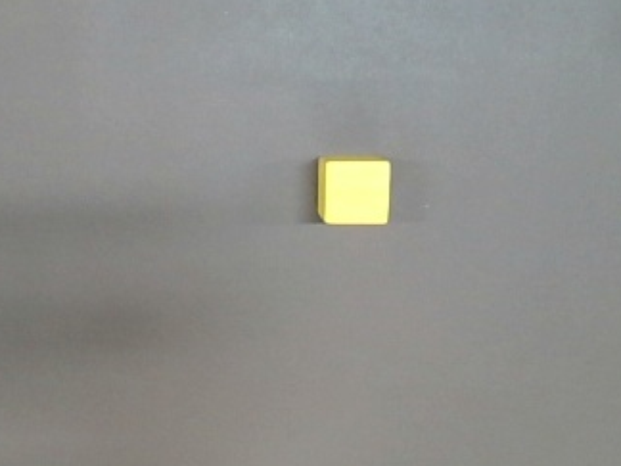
**Question:** Roughly how far is point x=313, y=94 from point x=610, y=282 in the actual scene? Report lengths in millimeters.
**Answer:** 303

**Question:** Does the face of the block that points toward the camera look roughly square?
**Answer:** Yes, roughly square.

**Question:** distance camera the block at x=355, y=194
Report lengths in millimeters.
**Answer:** 586

**Question:** Give me the range from the camera to point x=313, y=94. Report lengths in millimeters.
**Answer:** 613

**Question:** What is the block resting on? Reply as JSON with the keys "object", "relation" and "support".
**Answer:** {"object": "block", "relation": "on", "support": "plain grey surface"}

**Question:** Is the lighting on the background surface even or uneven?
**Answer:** It is uneven, with a darker shadowy area on the left side.

